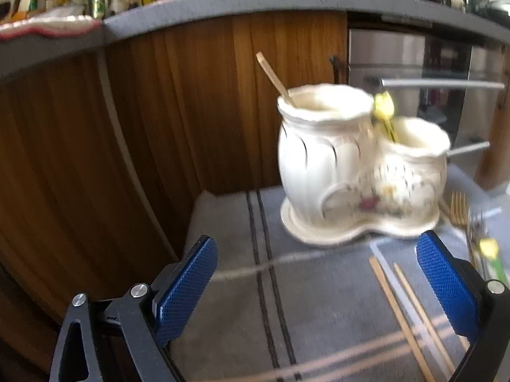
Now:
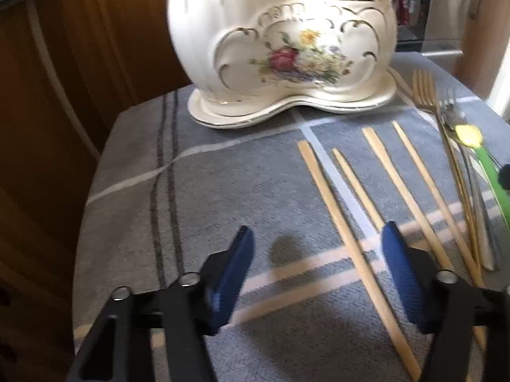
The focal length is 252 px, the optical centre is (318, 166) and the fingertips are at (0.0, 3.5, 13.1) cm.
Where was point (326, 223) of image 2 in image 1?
[390, 316]
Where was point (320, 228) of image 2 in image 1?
[387, 319]
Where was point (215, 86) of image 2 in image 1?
[315, 218]
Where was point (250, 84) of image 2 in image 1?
[342, 218]
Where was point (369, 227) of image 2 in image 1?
[417, 319]
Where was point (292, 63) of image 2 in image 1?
[374, 206]
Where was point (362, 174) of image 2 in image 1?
[413, 282]
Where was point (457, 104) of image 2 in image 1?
[483, 221]
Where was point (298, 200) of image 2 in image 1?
[371, 301]
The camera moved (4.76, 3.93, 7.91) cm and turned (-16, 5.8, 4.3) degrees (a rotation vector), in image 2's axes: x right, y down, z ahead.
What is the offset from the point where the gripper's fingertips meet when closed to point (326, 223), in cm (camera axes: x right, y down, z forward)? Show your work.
In image 1: (390, 316)
Lens distortion: too large to triangulate
Depth by eye: about 15.0 cm
Right of the camera = (x - centre x) * depth / focal length = (326 - 318) * 15.0 / 252 = 0.5 cm
Down from the camera = (y - centre y) * depth / focal length = (223 - 166) * 15.0 / 252 = 3.4 cm
From the fingertips = (right, down, depth) - fingertips = (0.5, 3.4, 15.0) - (0.0, 3.5, 13.1) = (0.5, -0.1, 1.9) cm
If I closed now, would that point be between the fingertips? no
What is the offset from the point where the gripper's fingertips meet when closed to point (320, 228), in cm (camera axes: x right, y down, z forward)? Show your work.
In image 1: (387, 319)
Lens distortion: too large to triangulate
Depth by eye: about 14.8 cm
Right of the camera = (x - centre x) * depth / focal length = (320 - 318) * 14.8 / 252 = 0.1 cm
Down from the camera = (y - centre y) * depth / focal length = (228 - 166) * 14.8 / 252 = 3.6 cm
From the fingertips = (right, down, depth) - fingertips = (0.1, 3.6, 14.8) - (0.0, 3.5, 13.1) = (0.1, 0.1, 1.7) cm
If I closed now, would that point be between the fingertips? no
